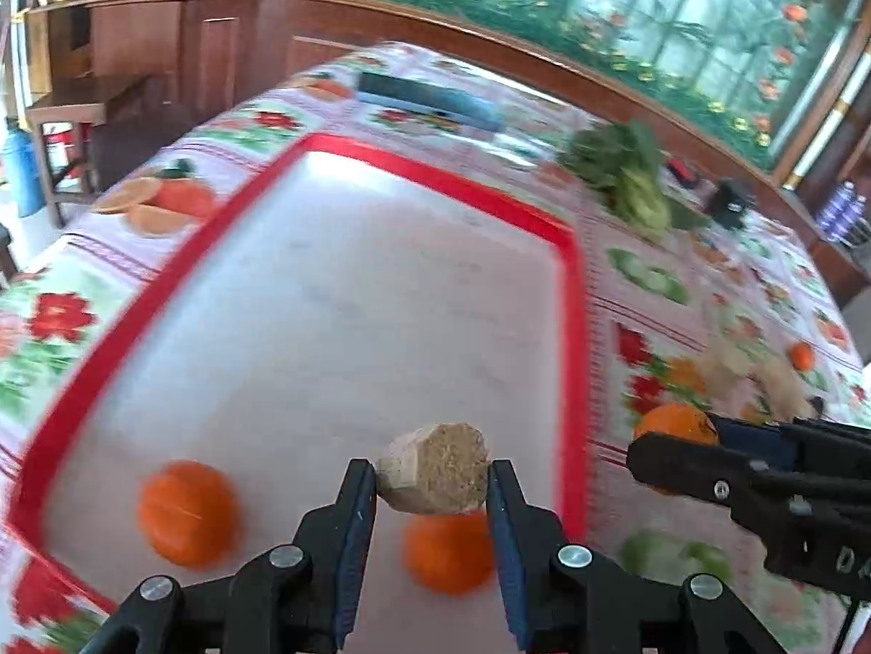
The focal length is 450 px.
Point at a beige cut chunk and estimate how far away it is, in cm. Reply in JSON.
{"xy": [433, 469], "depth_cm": 11.0}
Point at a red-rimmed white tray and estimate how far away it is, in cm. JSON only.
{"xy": [365, 294], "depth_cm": 23.5}
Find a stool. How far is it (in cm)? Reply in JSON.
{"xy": [93, 92], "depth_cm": 85.2}
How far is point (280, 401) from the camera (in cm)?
18.3
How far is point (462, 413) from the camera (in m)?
0.206
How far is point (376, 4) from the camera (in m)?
0.954
